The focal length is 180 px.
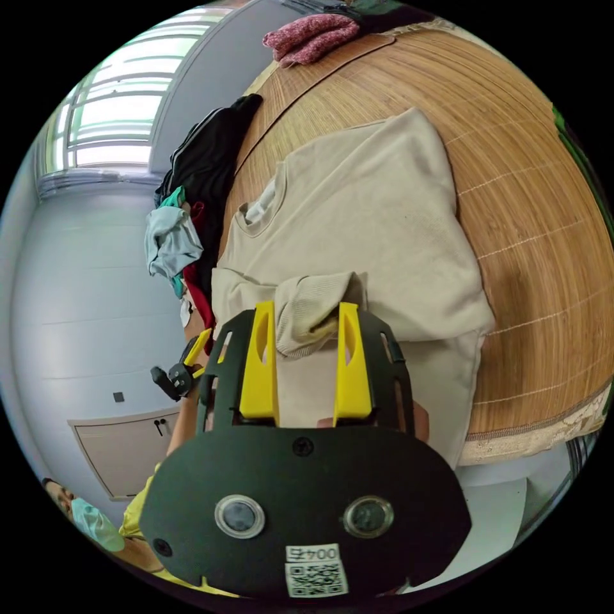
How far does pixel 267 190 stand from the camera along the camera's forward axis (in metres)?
0.388

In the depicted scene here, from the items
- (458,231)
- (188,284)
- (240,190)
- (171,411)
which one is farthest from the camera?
(171,411)

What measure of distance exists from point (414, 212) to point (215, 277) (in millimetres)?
662

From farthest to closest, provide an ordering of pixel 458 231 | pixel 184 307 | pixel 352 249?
pixel 184 307 → pixel 352 249 → pixel 458 231

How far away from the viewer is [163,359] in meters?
1.773

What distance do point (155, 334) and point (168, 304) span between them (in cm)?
43.8

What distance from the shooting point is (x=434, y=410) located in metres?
0.164

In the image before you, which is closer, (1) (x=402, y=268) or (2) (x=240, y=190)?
(1) (x=402, y=268)

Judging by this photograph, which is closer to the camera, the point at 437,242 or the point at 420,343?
the point at 437,242

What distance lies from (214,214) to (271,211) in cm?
45.0

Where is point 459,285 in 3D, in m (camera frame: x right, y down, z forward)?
(0.154, -0.026, 0.138)

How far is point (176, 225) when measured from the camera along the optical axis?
0.619 meters

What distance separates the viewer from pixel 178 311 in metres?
2.037

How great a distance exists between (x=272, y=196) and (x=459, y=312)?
450 millimetres

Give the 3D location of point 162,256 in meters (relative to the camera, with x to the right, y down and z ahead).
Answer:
(-0.737, -0.285, 0.718)

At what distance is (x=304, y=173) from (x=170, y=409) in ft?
8.770

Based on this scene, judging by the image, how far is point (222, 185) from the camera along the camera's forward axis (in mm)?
602

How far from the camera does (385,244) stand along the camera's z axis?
20.5cm

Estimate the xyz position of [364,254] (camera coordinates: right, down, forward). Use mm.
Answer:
(82, -79, 232)

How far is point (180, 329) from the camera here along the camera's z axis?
6.652 feet

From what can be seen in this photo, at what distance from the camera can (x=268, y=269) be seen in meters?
0.406

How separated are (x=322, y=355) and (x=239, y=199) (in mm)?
621

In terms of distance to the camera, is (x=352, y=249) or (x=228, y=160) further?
(x=228, y=160)
